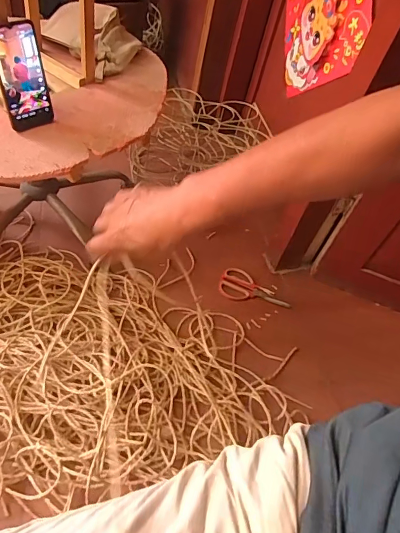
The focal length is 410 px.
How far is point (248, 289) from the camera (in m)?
0.987
